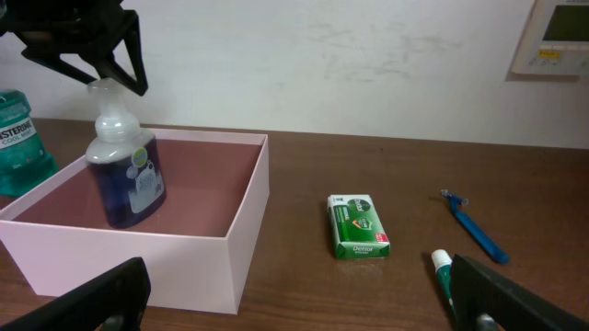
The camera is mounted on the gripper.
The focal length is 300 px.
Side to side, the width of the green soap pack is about 5.5 cm.
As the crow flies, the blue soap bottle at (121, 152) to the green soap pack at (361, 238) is 27.2 cm.
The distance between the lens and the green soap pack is 31.5 cm.
